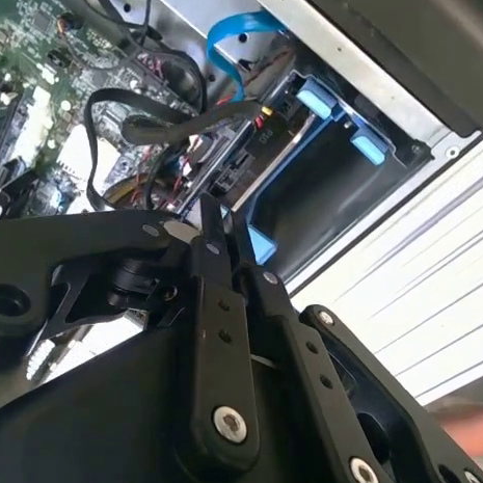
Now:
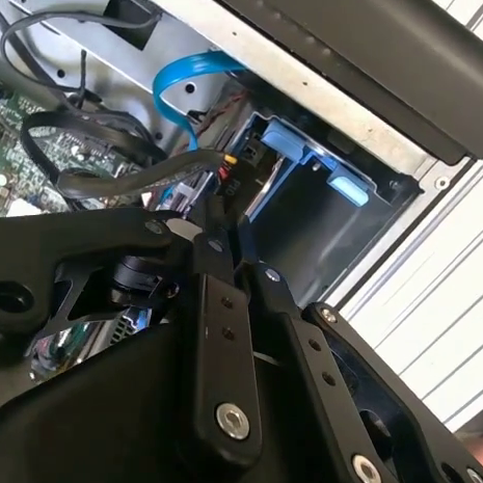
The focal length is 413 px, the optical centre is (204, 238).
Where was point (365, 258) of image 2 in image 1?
[373, 211]
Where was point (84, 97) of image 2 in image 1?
[146, 34]
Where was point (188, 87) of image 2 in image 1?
[241, 37]
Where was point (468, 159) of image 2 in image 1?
[480, 133]
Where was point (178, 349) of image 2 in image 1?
on the gripper
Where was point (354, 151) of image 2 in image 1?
[377, 115]
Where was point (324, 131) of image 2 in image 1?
[353, 94]
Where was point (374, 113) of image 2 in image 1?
[398, 83]
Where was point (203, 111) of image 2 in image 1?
[252, 61]
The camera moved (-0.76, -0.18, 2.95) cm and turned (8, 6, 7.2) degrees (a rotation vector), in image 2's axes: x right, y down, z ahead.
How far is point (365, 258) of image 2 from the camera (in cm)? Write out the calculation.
In image 1: (373, 211)
Lens distortion: small
Without the rotation = (373, 211) rotated by (-8, -6, -7.2) degrees = (323, 251)
Shift in x = 323 - 365 = -42 px
Pixels from centre = 323 - 204 = 119 px
Depth = (focal length * move right - pixels from centre * move ahead) / shift = (413 * (-0.76) - 119 * 2.95) / (-42) = (-313.88 - 351.05) / (-42) = -664.93 / (-42) = 15.8 cm
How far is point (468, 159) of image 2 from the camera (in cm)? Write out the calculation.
In image 1: (480, 133)
Lens distortion: too large to triangulate
Estimated depth ≈ 14.3 cm
